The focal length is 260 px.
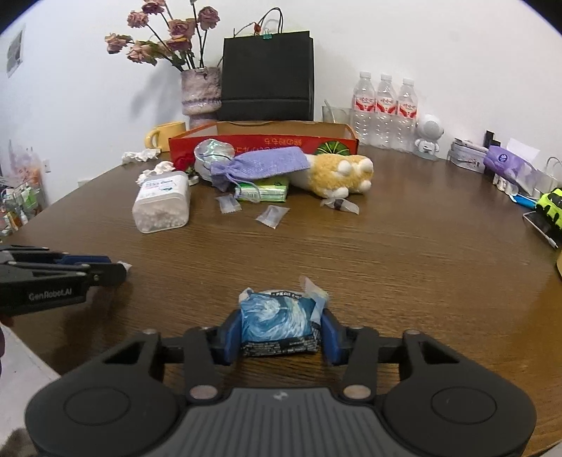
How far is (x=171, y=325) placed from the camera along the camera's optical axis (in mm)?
166

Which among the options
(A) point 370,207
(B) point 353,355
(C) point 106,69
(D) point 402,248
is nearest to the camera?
(B) point 353,355

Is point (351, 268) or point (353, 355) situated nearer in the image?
point (353, 355)

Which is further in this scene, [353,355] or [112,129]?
[112,129]

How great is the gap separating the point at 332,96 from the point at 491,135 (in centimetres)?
54.9

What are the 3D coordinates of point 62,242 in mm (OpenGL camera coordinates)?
(-298, 14, -262)

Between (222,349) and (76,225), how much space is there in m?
0.359

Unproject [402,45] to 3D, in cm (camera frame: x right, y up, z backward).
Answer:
(36.2, 62.0, -53.3)

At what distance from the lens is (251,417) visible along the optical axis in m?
0.047

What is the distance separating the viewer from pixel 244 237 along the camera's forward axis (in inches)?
10.32

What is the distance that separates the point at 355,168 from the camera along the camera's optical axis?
1.075 ft

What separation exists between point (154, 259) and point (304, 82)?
604mm

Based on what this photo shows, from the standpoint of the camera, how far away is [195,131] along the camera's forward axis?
1.614ft

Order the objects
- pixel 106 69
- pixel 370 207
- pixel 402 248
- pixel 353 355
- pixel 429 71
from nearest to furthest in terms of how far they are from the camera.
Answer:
pixel 353 355
pixel 402 248
pixel 370 207
pixel 429 71
pixel 106 69

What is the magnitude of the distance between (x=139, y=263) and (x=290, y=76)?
0.621 m

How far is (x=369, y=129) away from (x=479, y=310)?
2.175ft

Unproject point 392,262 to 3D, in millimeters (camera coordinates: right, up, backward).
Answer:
(103, -10, -227)

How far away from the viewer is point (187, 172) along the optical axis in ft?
1.259

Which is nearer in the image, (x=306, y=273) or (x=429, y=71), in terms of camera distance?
(x=306, y=273)

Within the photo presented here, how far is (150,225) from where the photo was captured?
268 mm

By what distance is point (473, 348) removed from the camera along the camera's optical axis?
0.140 metres

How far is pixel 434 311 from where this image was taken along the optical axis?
0.570 feet

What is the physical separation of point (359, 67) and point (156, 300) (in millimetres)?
802
